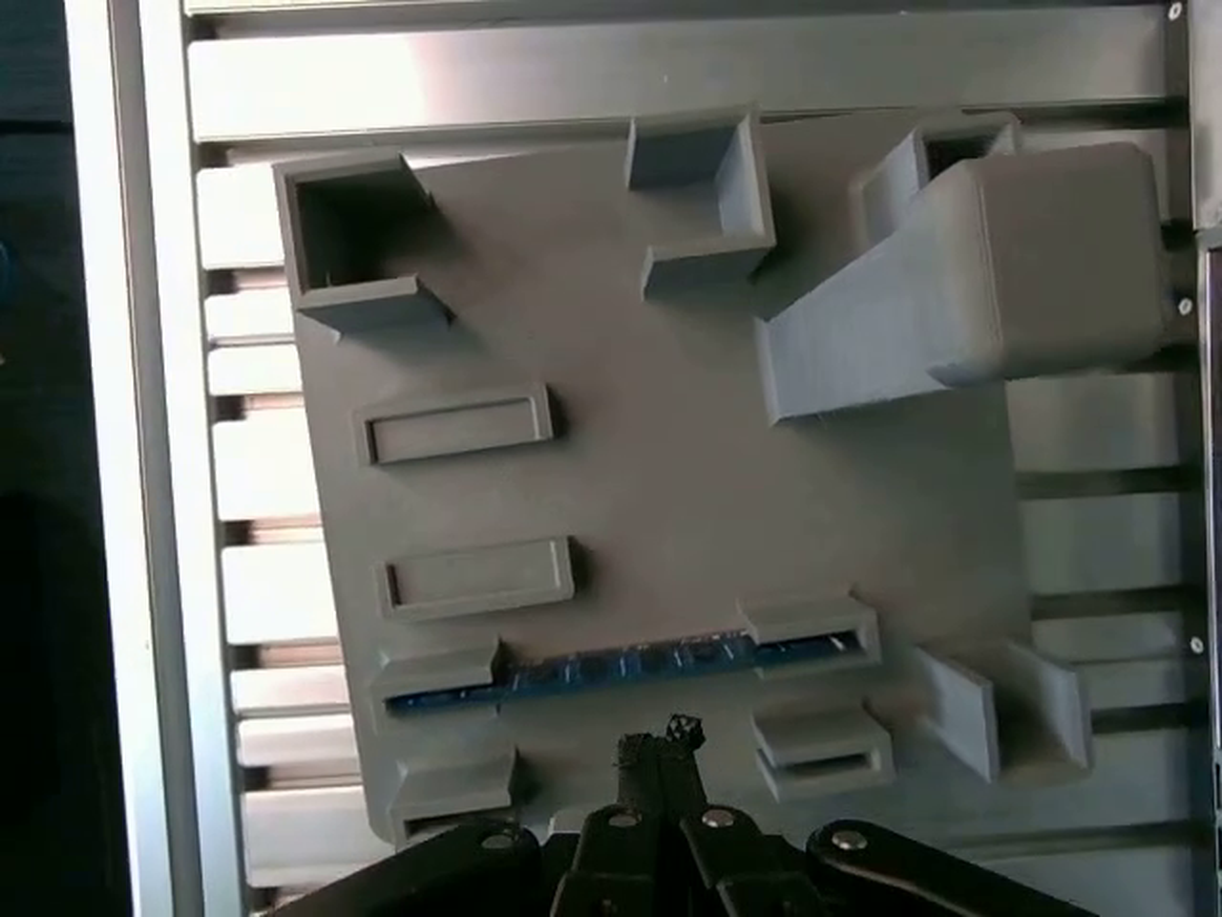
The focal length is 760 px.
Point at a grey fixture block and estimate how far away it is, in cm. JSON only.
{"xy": [1020, 268], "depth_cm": 9.6}
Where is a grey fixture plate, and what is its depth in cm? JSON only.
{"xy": [697, 511], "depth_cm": 23.5}
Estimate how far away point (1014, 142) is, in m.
0.197
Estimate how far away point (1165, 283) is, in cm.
9.8
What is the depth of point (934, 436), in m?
0.238
